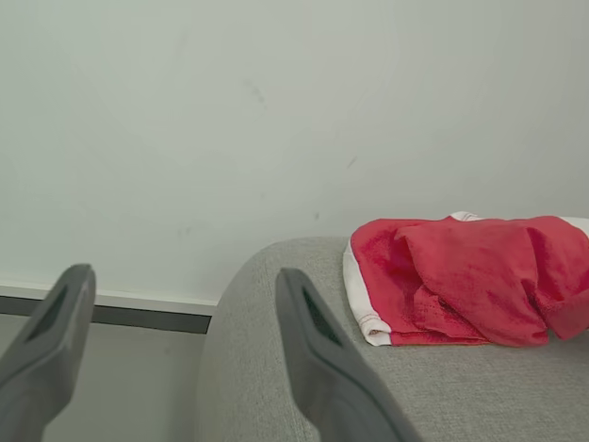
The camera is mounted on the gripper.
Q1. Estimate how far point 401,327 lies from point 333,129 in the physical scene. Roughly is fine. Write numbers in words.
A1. Forty centimetres

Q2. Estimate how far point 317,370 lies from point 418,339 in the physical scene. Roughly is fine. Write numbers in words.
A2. Twenty-eight centimetres

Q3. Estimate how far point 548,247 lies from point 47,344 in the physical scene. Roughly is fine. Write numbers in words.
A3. Thirty-five centimetres

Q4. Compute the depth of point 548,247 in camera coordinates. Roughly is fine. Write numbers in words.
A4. Thirty-five centimetres

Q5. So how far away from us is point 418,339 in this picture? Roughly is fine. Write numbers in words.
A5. Thirty-four centimetres

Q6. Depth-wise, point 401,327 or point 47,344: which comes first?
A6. Point 47,344

